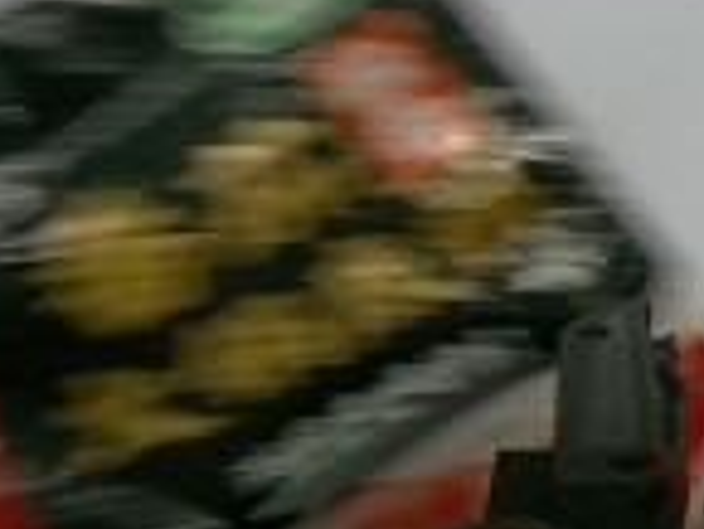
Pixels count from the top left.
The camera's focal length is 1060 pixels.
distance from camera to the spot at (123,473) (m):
0.16
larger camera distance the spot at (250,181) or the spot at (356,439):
spot at (250,181)
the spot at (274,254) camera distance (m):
0.17
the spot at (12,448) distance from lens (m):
0.16
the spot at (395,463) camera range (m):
0.14
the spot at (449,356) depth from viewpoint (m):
0.15
